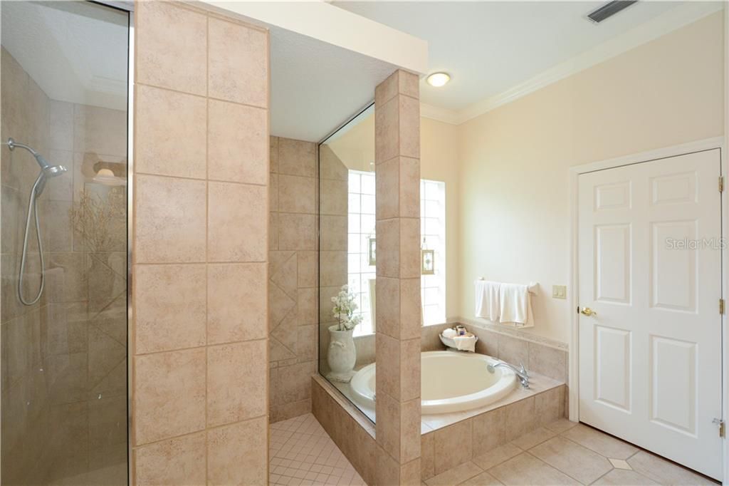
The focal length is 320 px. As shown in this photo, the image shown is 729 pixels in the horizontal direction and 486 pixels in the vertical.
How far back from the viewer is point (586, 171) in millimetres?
2432

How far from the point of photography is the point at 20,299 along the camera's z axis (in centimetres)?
108

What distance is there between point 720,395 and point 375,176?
2327mm

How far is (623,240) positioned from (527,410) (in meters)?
1.38

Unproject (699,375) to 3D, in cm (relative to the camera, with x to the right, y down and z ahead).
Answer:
(199, 79, 191)

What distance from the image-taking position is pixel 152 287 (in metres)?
1.08

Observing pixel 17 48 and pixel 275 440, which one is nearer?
pixel 17 48

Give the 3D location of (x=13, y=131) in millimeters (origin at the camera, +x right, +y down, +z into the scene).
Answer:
(-1172, -372, 1072)

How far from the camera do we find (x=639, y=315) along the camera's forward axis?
2.17 meters

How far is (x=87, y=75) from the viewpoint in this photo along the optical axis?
1136mm

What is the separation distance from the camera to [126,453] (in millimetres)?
1098

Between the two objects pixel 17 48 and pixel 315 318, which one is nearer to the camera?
pixel 17 48

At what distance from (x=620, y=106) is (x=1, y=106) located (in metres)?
3.24

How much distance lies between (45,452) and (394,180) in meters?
1.68

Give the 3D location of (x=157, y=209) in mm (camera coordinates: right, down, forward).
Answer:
(-704, -115, 1093)

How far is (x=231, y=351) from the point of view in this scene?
120 centimetres

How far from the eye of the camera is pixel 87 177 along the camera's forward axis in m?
1.12

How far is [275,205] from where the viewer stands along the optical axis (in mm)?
2602

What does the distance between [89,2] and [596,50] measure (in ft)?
9.67

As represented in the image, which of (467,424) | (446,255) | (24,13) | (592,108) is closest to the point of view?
(24,13)

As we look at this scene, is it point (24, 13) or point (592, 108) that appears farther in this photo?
point (592, 108)

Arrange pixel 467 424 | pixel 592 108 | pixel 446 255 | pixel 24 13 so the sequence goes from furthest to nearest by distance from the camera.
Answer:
1. pixel 446 255
2. pixel 592 108
3. pixel 467 424
4. pixel 24 13

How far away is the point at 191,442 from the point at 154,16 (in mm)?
1473
